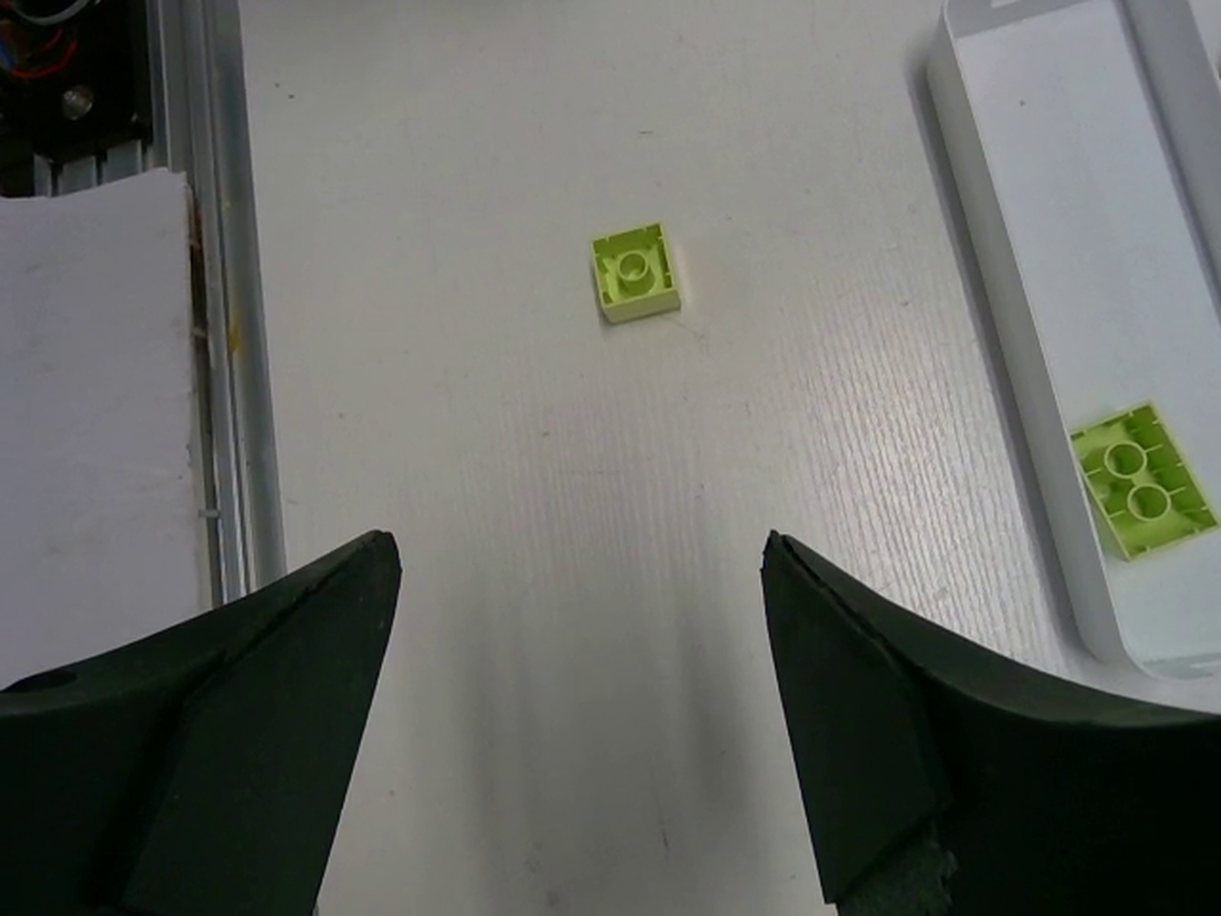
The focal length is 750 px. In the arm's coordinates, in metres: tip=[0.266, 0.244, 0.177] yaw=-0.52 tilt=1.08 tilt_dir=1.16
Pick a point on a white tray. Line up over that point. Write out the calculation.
White tray: pixel (1078, 105)
Going straight down, the gripper lands at: (674, 581)
Error right in the picture ≈ 0.165 m
Error up in the picture ≈ 0.187 m
Picture right, in the arm's axes = (cos(yaw), sin(yaw)) = (cos(-0.52), sin(-0.52)) = (0.868, -0.497)
Picture up, in the arm's axes = (-sin(yaw), cos(yaw)) = (0.497, 0.868)
Move = error right * picture right + error up * picture up = 0.165 * (0.868, -0.497) + 0.187 * (0.497, 0.868) = (0.236, 0.080) m
Goal = tip + move = (0.266, 0.244) + (0.236, 0.080) = (0.502, 0.324) m
Distance to move = sqrt(0.236^2 + 0.080^2) = 0.249 m
Lined up to begin with (within 0.02 m)? 0.249 >= 0.02, so no
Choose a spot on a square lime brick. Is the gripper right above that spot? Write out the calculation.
Square lime brick: pixel (1151, 504)
Going straight down, the gripper lands at: (674, 581)
Error right in the picture ≈ 0.169 m
Error up in the picture ≈ 0.025 m
Picture right, in the arm's axes = (cos(yaw), sin(yaw)) = (cos(-0.52), sin(-0.52)) = (0.868, -0.497)
Picture up, in the arm's axes = (-sin(yaw), cos(yaw)) = (0.497, 0.868)
Move = error right * picture right + error up * picture up = 0.169 * (0.868, -0.497) + 0.025 * (0.497, 0.868) = (0.159, -0.062) m
Goal = tip + move = (0.266, 0.244) + (0.159, -0.062) = (0.425, 0.182) m
Distance to move = sqrt(0.159^2 + (-0.062)^2) = 0.171 m
Lined up (within 0.02 m)? 0.171 >= 0.02, so no
